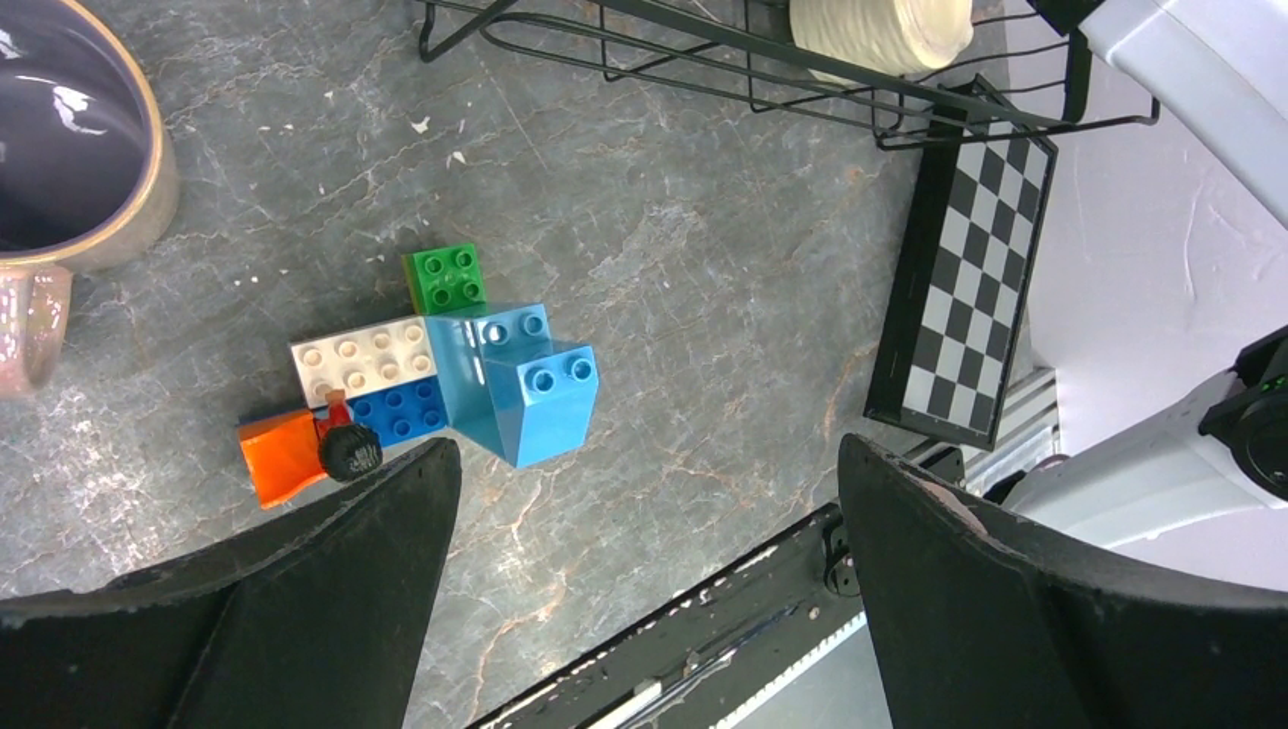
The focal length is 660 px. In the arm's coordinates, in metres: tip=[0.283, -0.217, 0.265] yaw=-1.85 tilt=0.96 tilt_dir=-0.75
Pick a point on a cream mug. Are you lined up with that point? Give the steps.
Cream mug: pixel (87, 155)
Spot straight below the gripper: (410, 378)
Gap right in the image ≈ -0.127 m
Gap up in the image ≈ 0.101 m
Image right, in the arm's axes = (cos(yaw), sin(yaw)) = (cos(-1.85), sin(-1.85)) = (-0.276, -0.961)
Image up, in the arm's axes = (-sin(yaw), cos(yaw)) = (0.961, -0.276)
Move = gap right × image right + gap up × image up = -0.127 × (-0.276, -0.961) + 0.101 × (0.961, -0.276) = (0.132, 0.094) m
New position = tip + move = (0.283, -0.217) + (0.132, 0.094) = (0.415, -0.123) m
Distance to move = √(0.132² + 0.094²) = 0.162 m
Lined up (within 0.02 m)? 0.162 ≥ 0.02, so no
